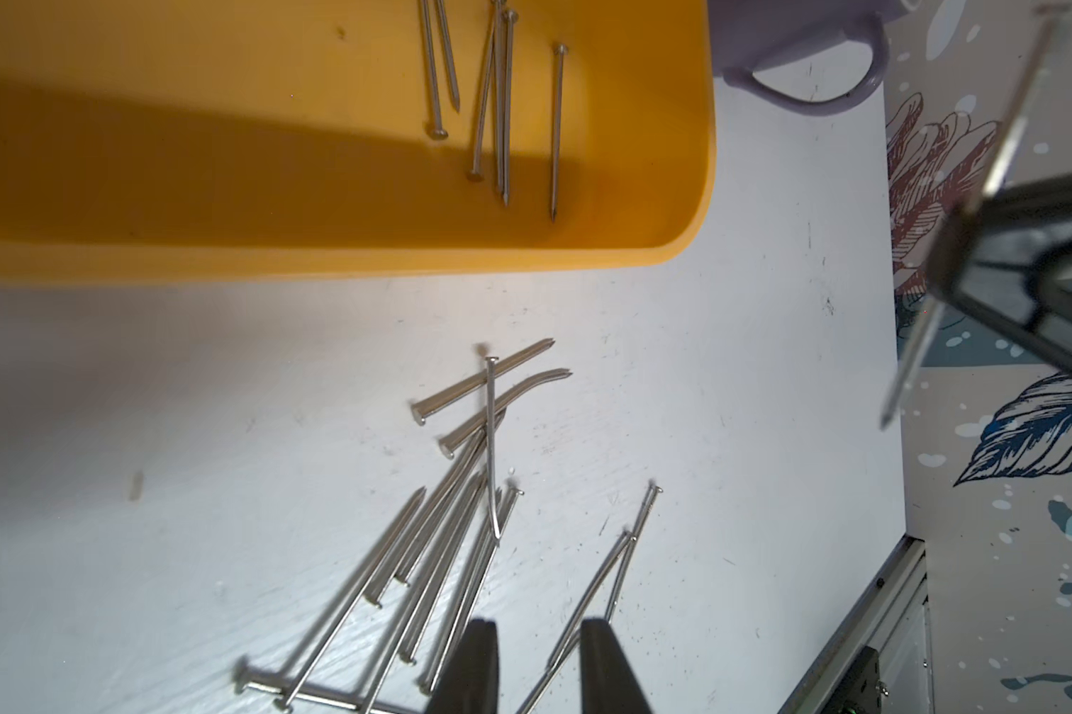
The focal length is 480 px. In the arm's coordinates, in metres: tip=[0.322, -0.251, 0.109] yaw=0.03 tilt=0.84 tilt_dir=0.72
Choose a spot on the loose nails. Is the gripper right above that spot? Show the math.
Loose nails: at (447, 557)
Going straight down, the gripper lands at: (367, 527)
Error right in the picture: about 0.032 m
Error up in the picture: about -0.017 m
Picture right, in the arm's axes = (cos(yaw), sin(yaw)) = (cos(0.03), sin(0.03)) = (1.000, 0.030)
Picture up, in the arm's axes = (-sin(yaw), cos(yaw)) = (-0.030, 1.000)
Move = error right * picture right + error up * picture up = 0.032 * (1.000, 0.030) + (-0.017) * (-0.030, 1.000) = (0.033, -0.016) m
Goal = tip + move = (0.322, -0.251) + (0.033, -0.016) = (0.355, -0.267) m
Length of the move = sqrt(0.033^2 + (-0.016)^2) = 0.037 m
Lined up (within 0.02 m)? 0.037 >= 0.02, so no
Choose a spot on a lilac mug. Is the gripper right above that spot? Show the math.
Lilac mug: at (801, 34)
Going straight down, the gripper lands at: (367, 527)
Error right in the picture: about 0.204 m
Error up in the picture: about 0.220 m
Picture right, in the arm's axes = (cos(yaw), sin(yaw)) = (cos(0.03), sin(0.03)) = (1.000, 0.030)
Picture up, in the arm's axes = (-sin(yaw), cos(yaw)) = (-0.030, 1.000)
Move = error right * picture right + error up * picture up = 0.204 * (1.000, 0.030) + 0.220 * (-0.030, 1.000) = (0.197, 0.226) m
Goal = tip + move = (0.322, -0.251) + (0.197, 0.226) = (0.519, -0.025) m
Length of the move = sqrt(0.197^2 + 0.226^2) = 0.300 m
Lined up (within 0.02 m)? 0.300 >= 0.02, so no
